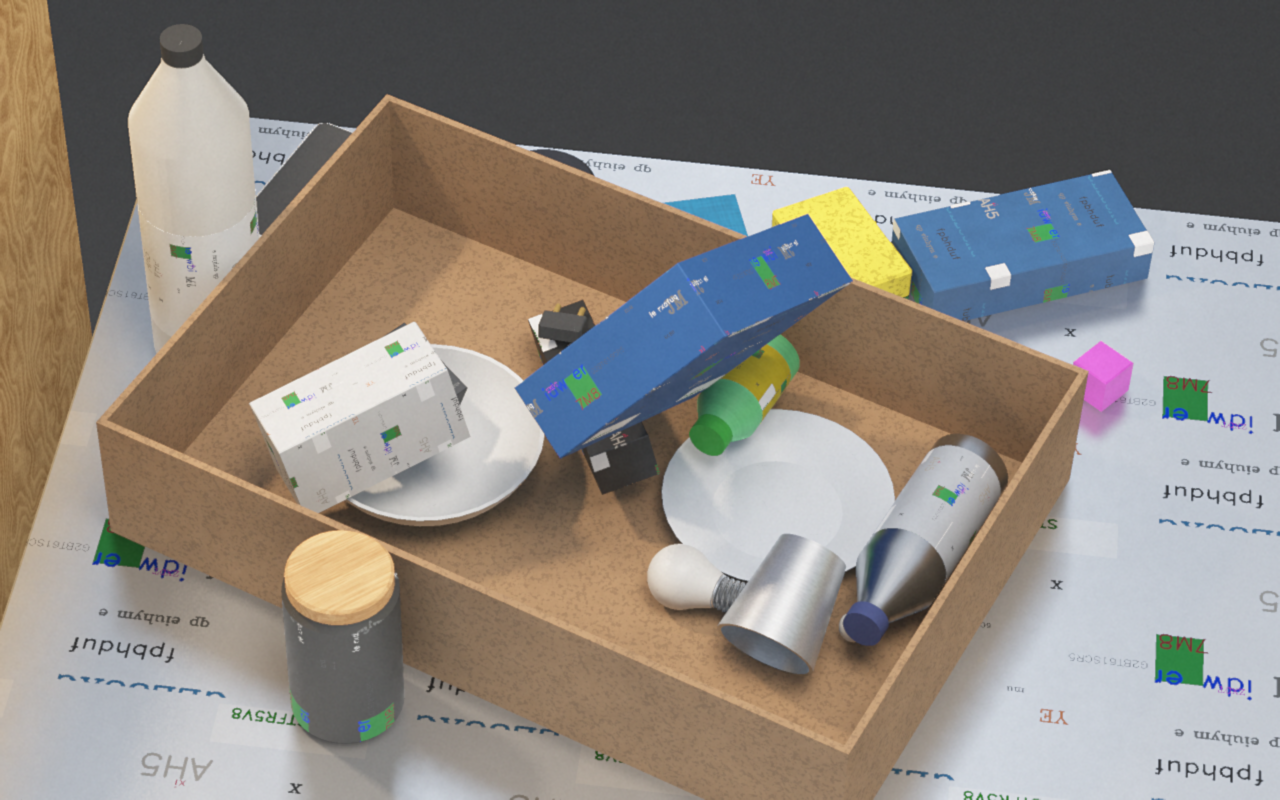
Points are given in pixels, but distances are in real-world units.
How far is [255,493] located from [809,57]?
1.87 meters

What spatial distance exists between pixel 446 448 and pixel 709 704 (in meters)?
0.32

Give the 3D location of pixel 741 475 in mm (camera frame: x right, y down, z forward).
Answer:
(76, 57, 2604)

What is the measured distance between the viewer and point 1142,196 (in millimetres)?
4022

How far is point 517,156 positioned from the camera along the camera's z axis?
2679 millimetres

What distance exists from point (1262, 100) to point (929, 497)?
1.77 meters

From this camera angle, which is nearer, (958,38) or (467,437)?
(467,437)

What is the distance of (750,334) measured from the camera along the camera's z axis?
2416 millimetres

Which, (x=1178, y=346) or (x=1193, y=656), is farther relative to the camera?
(x=1178, y=346)

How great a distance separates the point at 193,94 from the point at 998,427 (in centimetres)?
65.1

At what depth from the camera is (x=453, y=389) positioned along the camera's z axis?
8.190 feet

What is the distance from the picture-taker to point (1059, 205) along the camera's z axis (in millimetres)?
2760

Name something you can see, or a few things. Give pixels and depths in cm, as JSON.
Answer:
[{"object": "bulb", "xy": [690, 580], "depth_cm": 248.8}, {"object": "plate", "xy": [777, 492], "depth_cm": 259.4}]

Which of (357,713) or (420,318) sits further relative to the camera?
(420,318)

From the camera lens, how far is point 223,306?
257.9 cm

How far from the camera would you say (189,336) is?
2.55 meters

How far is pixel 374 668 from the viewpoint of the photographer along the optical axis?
93.60 inches

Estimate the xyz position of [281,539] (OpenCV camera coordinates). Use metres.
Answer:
(-0.255, 0.099, 2.456)
